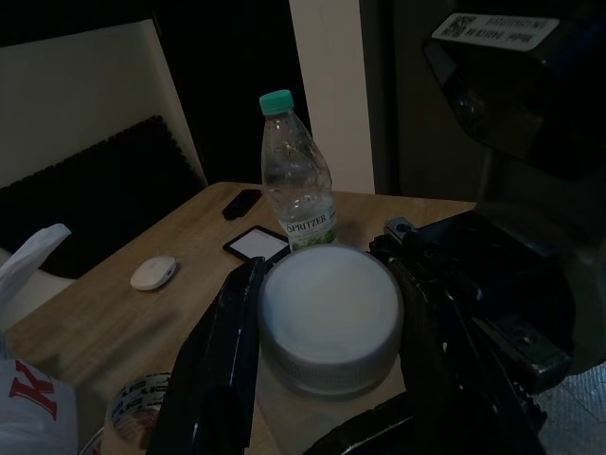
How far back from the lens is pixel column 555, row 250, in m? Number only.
0.115
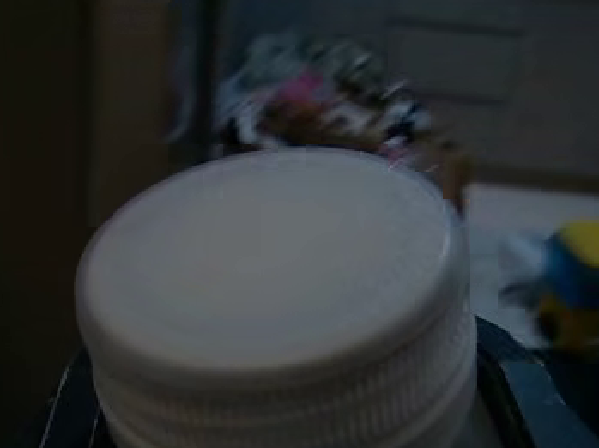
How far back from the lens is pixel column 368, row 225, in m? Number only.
0.070
